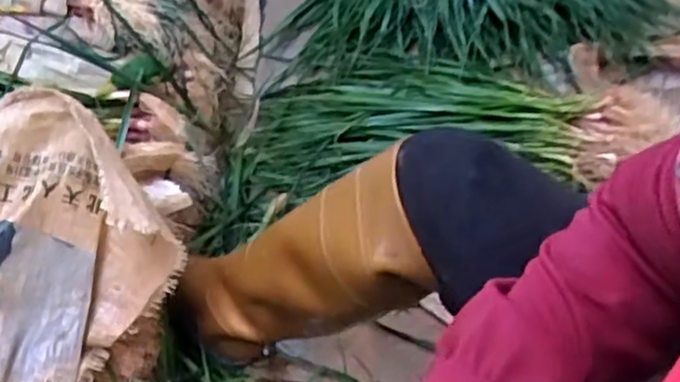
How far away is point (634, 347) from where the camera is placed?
1.383 feet

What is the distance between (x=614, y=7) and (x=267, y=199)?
0.779 meters

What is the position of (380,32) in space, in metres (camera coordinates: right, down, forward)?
(0.065, -0.292, 1.282)

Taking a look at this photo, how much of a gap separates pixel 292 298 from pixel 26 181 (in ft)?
0.947

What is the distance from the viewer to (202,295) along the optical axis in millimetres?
810

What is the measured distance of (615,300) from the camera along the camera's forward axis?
1.356ft

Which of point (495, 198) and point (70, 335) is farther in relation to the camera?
point (70, 335)

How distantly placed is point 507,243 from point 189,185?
549 millimetres

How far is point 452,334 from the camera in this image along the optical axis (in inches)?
17.55

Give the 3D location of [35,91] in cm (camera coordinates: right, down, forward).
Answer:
(-32.3, -10.6, 68.0)

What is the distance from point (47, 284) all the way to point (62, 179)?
0.104 metres

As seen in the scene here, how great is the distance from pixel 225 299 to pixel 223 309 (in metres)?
0.014

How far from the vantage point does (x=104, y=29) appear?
944 mm

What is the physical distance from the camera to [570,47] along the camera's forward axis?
1299mm

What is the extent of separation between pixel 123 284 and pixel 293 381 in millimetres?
293

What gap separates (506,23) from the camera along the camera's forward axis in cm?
128.9

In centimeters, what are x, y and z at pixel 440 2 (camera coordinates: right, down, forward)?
(17.9, -35.7, 133.8)

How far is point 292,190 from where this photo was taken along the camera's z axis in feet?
3.401

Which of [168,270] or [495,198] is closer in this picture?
[495,198]

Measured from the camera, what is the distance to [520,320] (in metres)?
0.420
